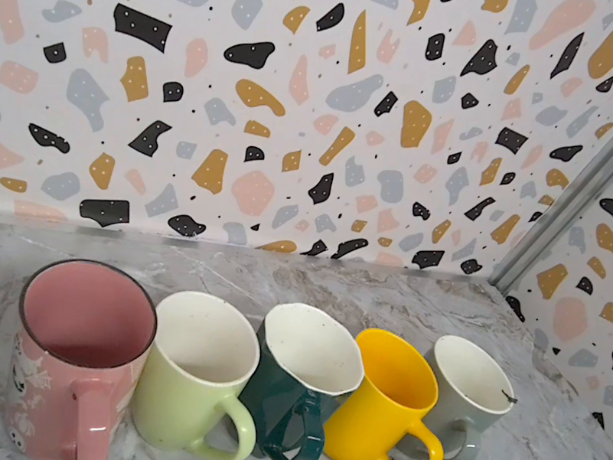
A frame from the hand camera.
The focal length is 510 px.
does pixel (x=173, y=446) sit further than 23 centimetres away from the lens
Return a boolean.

true

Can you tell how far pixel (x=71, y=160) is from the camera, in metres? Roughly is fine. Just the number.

0.52

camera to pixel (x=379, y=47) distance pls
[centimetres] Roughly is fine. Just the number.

59

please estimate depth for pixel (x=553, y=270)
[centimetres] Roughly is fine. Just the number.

89

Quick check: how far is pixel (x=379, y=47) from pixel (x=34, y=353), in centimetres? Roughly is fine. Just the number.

46

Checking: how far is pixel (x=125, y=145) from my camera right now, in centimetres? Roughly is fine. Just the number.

53

